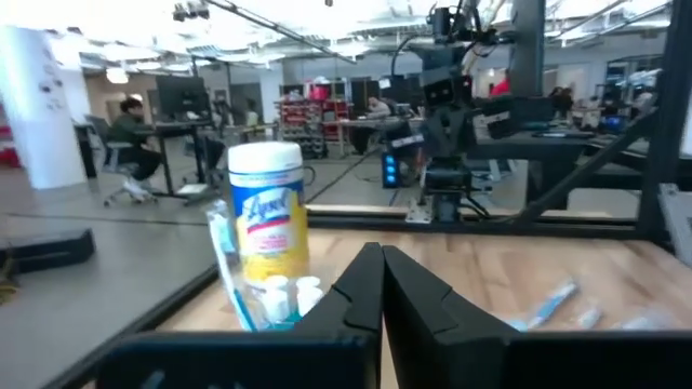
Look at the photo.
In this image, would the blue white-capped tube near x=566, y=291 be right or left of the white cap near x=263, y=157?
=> right
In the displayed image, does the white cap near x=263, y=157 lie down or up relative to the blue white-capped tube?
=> up
